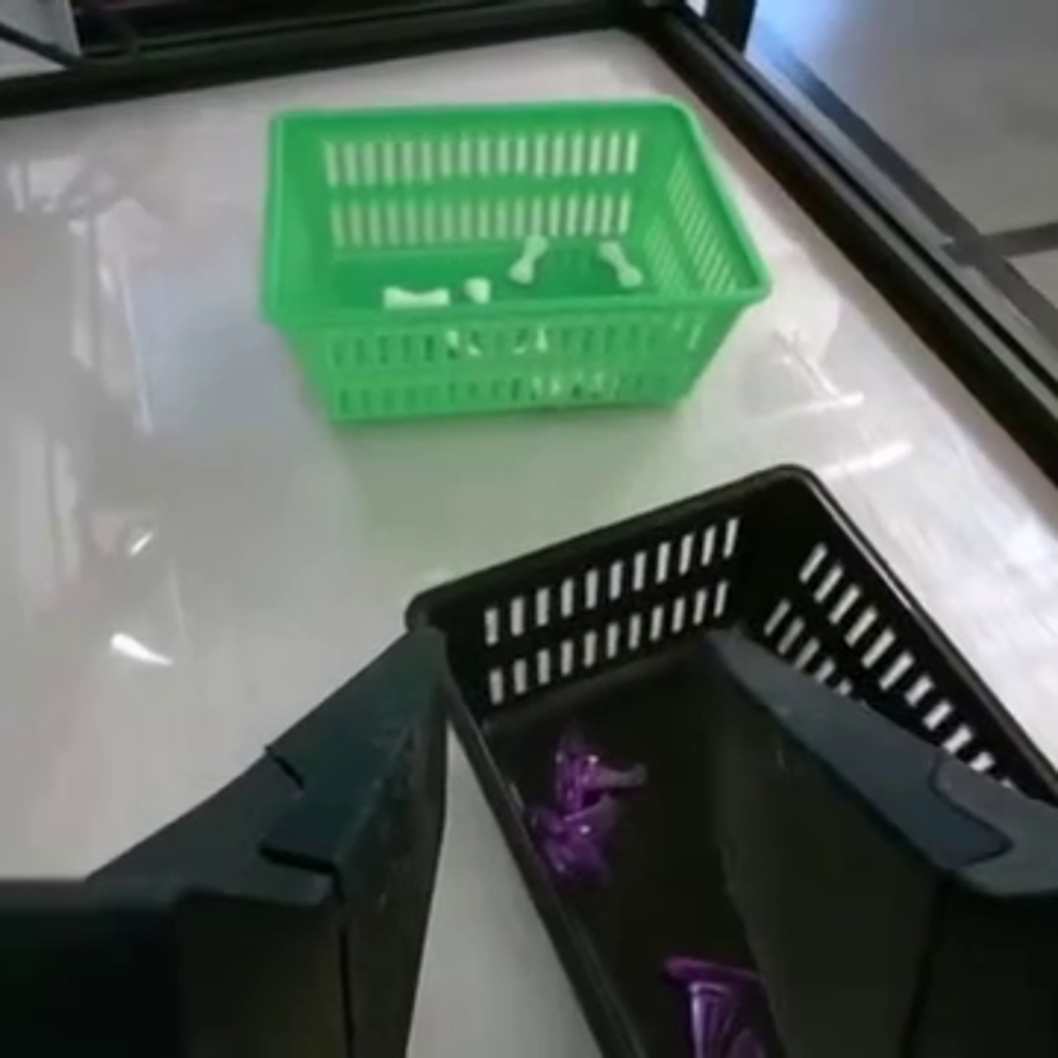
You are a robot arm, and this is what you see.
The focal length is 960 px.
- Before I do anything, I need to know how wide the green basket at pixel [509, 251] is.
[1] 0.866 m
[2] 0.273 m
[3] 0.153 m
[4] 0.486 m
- [3]
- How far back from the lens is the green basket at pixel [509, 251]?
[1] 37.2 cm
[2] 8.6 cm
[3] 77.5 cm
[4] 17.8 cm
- [1]
